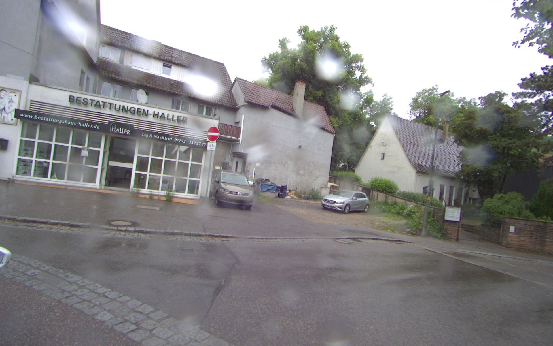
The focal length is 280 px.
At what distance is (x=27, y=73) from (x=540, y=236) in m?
28.4

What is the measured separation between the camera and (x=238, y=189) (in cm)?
1362

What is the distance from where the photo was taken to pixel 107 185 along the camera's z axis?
523 inches

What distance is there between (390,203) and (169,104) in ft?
59.3

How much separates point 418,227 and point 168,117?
1449 cm

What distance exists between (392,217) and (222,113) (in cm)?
1526

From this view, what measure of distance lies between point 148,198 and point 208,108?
13.7 m

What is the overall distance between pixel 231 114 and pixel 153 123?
12.5 meters

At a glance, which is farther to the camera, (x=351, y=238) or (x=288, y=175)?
(x=288, y=175)

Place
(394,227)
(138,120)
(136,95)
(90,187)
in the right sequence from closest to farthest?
(90,187), (138,120), (394,227), (136,95)

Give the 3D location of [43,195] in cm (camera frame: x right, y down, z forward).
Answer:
(-717, 43, 870)

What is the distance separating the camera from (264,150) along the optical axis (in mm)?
24297

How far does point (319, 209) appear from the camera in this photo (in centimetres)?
1849

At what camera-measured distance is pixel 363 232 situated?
13.2 meters

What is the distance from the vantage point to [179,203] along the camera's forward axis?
1192 centimetres

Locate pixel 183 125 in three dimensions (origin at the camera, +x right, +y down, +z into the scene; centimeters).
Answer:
(-412, -233, 1242)

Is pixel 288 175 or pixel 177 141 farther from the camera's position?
pixel 288 175

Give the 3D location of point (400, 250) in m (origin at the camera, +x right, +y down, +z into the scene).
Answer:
(4.37, 2.39, 10.12)

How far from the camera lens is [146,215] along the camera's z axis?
8.00 meters

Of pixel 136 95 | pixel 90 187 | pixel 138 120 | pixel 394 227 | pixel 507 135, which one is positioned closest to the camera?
pixel 90 187

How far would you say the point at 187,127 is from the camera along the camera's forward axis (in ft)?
40.8

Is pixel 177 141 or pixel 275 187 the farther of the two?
pixel 275 187

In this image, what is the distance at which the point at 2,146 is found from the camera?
10.3 m
